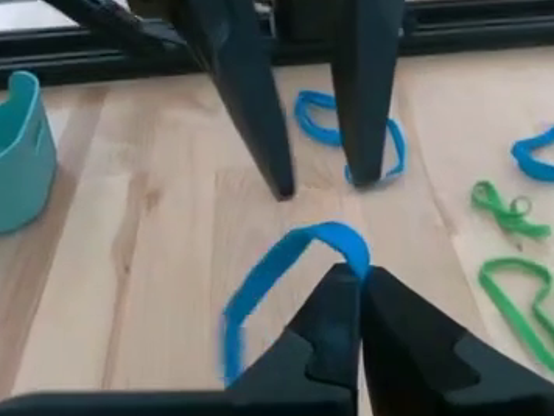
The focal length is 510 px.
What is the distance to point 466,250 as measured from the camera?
0.28m

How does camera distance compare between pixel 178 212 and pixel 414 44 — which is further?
pixel 414 44

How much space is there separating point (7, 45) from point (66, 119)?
0.12 m

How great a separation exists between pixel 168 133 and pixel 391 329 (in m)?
0.33

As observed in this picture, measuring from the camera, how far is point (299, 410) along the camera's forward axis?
35 mm

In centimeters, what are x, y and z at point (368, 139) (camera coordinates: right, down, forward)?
(2.2, -1.7, 12.0)

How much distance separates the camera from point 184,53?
0.43 m

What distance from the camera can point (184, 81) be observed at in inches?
17.17

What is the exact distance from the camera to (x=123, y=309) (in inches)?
10.88

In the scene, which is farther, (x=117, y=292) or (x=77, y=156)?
(x=77, y=156)

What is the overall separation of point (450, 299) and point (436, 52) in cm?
26.3

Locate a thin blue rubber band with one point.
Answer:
(288,282)

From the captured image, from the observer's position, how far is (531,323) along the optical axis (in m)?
0.25

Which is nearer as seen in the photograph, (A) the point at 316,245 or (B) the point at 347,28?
(B) the point at 347,28

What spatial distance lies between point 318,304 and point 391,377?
0.053 feet

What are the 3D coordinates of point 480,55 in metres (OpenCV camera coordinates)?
(0.183, -0.137, 0.437)

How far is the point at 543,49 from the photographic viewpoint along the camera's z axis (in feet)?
1.43

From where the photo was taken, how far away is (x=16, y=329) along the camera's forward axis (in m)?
0.27
